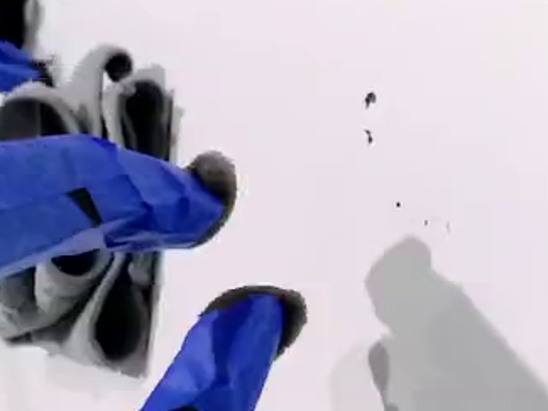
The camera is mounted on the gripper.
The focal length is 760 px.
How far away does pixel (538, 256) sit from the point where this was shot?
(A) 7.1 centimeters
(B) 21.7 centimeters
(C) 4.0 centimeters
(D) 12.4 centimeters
(D) 12.4 centimeters
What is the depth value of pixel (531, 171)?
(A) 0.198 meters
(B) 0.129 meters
(B) 0.129 meters
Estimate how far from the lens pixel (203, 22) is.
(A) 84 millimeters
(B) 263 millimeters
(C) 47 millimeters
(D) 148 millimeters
(B) 263 millimeters
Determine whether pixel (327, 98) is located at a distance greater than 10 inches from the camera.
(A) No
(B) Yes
(A) No
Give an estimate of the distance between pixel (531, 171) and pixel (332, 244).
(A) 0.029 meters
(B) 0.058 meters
(B) 0.058 meters
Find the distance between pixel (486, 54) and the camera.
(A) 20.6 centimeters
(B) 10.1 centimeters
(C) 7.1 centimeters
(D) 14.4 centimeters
(D) 14.4 centimeters
